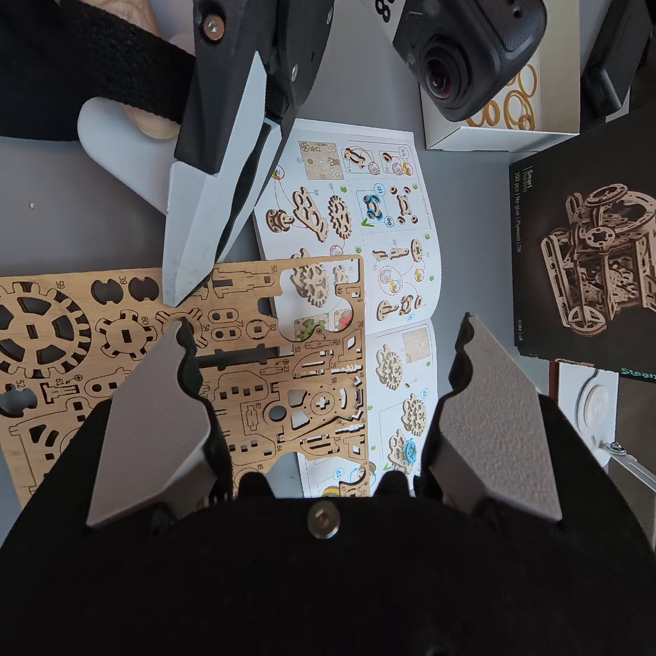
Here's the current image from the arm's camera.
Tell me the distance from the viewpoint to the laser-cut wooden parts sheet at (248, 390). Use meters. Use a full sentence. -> The distance from the camera to the laser-cut wooden parts sheet at (248, 390) is 0.150 meters.
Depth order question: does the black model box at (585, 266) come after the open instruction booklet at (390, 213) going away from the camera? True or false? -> true
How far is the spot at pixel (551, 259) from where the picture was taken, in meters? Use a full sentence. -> The camera sees the spot at pixel (551, 259) at a depth of 0.258 meters.
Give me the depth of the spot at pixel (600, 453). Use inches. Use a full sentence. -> From where the picture was taken, the spot at pixel (600, 453) is about 16.3 inches away.
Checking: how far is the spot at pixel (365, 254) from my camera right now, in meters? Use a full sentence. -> The camera sees the spot at pixel (365, 254) at a depth of 0.192 meters.
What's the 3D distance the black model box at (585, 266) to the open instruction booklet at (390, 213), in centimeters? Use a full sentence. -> The estimated distance from the open instruction booklet at (390, 213) to the black model box at (585, 266) is 18.0 centimeters.
